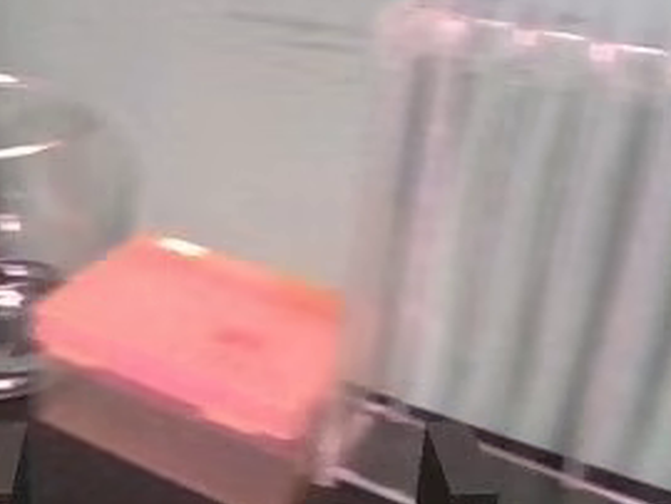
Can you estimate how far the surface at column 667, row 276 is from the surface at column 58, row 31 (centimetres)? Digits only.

27.2

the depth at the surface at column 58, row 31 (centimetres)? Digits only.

43.1

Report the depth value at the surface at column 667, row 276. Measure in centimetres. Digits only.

37.4

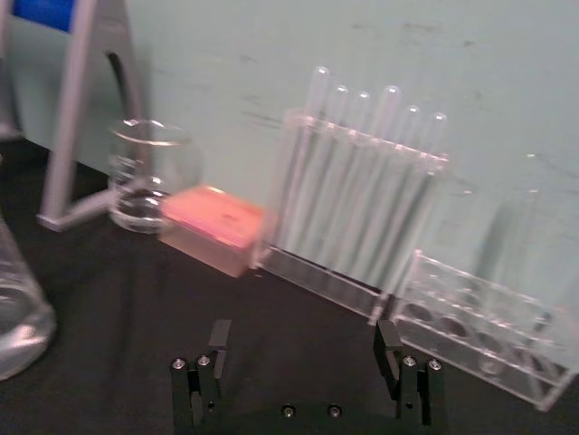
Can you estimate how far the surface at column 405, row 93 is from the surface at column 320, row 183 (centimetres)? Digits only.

13.3

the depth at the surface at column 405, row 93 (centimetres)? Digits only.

35.7

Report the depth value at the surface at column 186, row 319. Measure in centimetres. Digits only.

32.8

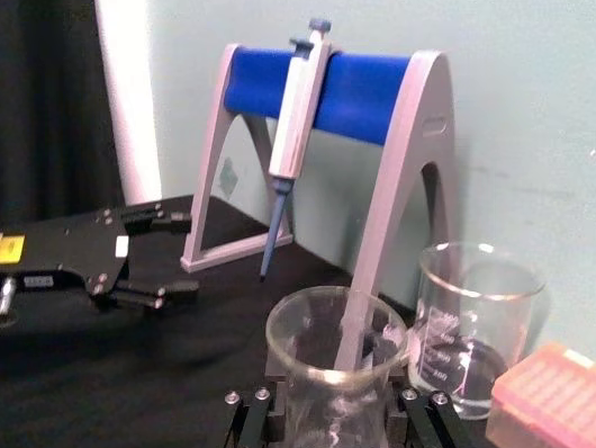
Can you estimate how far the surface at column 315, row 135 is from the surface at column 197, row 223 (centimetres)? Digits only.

18.8

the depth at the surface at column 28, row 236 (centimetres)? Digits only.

33.0

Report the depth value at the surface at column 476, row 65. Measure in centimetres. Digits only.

37.3

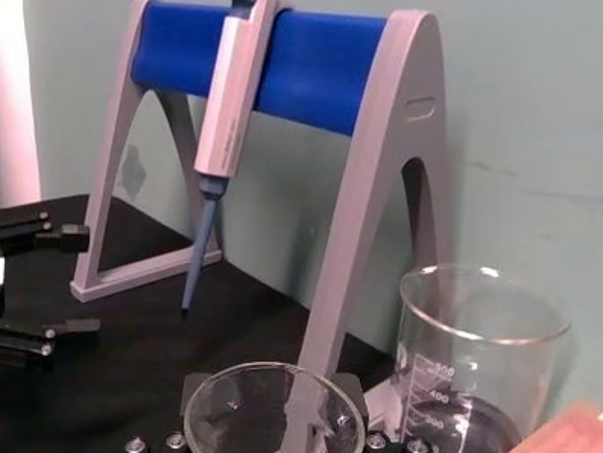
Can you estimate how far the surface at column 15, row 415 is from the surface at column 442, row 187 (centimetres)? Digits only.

31.9

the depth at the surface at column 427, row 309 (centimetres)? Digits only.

39.1

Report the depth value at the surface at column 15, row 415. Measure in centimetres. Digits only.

39.1

